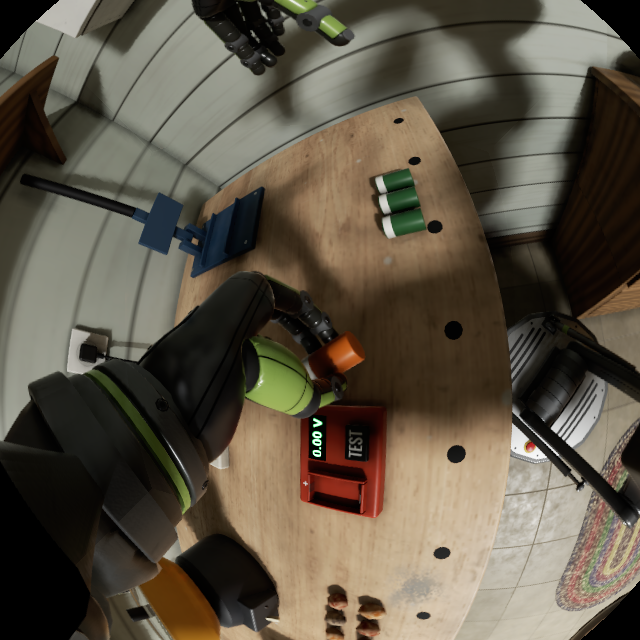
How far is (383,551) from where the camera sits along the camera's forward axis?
0.185 meters

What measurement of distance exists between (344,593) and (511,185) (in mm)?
1080

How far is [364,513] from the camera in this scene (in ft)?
0.633

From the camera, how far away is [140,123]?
38.0 cm

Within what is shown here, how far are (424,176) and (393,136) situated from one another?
11.5 centimetres

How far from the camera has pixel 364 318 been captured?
0.891 ft

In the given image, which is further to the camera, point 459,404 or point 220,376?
point 459,404

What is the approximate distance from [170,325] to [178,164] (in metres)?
0.469

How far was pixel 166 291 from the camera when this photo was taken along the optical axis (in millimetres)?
516

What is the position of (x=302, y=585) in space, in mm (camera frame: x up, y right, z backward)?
(-384, -25, -211)

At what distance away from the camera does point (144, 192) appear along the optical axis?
1.503ft

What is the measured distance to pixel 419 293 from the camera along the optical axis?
24.4cm

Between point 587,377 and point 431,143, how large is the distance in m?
0.863

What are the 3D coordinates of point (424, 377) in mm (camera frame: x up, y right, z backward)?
(-56, 101, -222)

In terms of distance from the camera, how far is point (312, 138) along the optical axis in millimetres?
418

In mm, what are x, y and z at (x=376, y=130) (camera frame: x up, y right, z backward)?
(324, 97, -332)

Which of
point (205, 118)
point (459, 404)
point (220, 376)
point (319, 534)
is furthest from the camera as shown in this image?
point (205, 118)

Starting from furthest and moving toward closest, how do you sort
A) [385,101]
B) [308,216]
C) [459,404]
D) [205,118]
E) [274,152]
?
[274,152], [205,118], [385,101], [308,216], [459,404]

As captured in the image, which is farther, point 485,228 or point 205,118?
point 485,228

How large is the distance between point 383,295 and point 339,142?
31.5cm

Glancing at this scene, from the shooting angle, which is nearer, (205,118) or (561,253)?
(205,118)

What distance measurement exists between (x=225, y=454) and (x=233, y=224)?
0.415m

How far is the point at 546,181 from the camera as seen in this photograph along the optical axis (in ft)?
1.617
